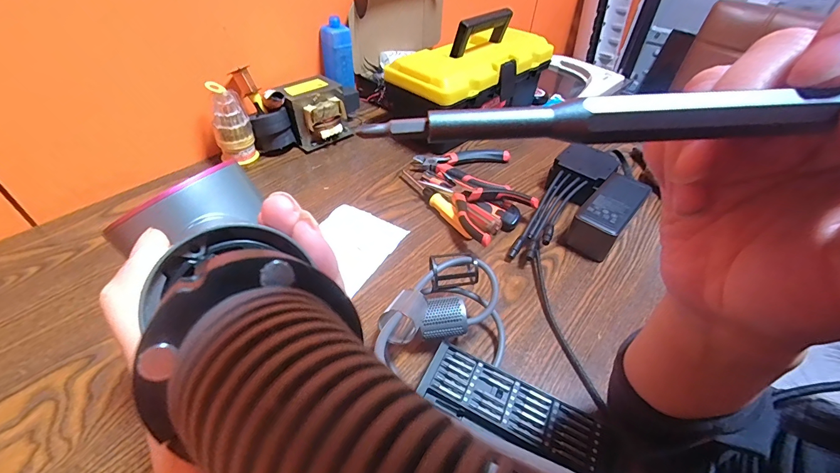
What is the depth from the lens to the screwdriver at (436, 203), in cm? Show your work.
Opposite edges: (400, 173), (473, 239)
Physical size across the view ≈ 13.6 cm
Size in pixels = √((473 − 400)² + (239 − 173)²) = 98 px
Focal length ≈ 380 px
Distance = focal length × physical size / size in pixels = 380 × 13.6 / 98 = 52.7 cm
